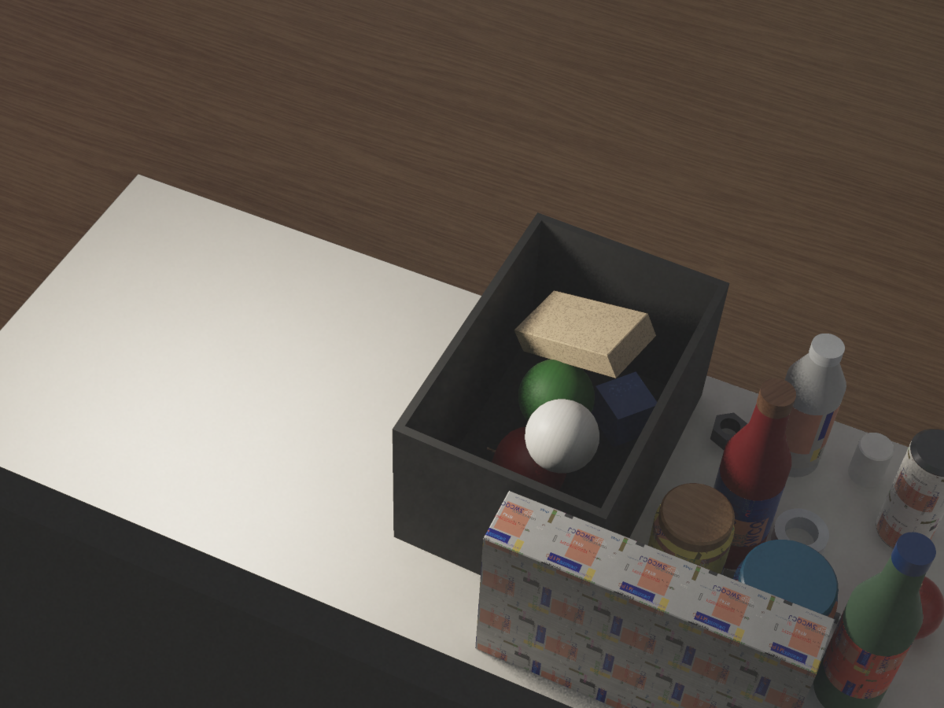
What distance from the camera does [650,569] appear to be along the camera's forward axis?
1163 millimetres

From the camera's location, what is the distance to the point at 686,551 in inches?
49.39

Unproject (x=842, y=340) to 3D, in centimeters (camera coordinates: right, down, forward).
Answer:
(71.7, -2.7, 282.9)

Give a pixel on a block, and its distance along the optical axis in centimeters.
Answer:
(622, 408), 143.5 centimeters

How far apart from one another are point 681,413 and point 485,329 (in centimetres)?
20.7

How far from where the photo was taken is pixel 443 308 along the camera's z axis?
157.7cm

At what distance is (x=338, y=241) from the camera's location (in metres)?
2.953

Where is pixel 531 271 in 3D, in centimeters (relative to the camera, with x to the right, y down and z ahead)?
(5.9, -8.2, 146.5)

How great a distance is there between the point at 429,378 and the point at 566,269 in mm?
237

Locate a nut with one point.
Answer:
(726,423)

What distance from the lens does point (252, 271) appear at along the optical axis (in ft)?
5.256

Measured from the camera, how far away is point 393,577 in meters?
1.360

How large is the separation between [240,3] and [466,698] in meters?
3.000

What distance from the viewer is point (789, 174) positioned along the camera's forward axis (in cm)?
312.6

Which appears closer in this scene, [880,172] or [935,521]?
[935,521]

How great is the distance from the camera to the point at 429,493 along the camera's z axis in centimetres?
130.4

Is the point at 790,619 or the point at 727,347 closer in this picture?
the point at 790,619

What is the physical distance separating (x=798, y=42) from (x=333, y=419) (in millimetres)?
2286

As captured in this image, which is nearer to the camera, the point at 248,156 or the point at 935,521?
the point at 935,521
